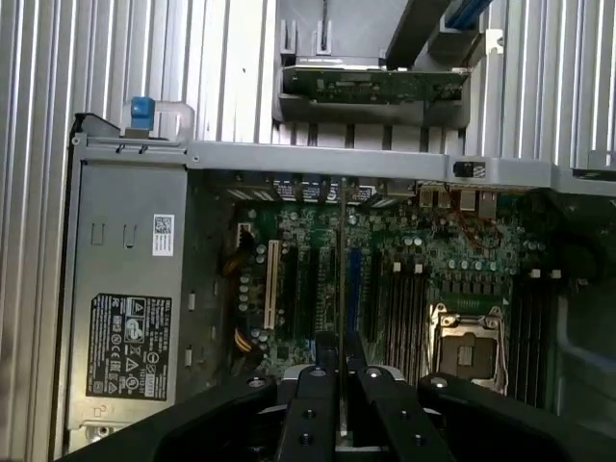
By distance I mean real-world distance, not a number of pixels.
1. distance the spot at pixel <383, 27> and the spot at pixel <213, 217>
270 mm
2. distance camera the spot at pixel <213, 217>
299 mm
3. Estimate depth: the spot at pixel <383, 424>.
82 mm
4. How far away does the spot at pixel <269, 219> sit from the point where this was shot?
380 mm
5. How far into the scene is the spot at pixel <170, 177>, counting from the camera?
233 mm
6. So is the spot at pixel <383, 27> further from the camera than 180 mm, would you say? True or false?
true
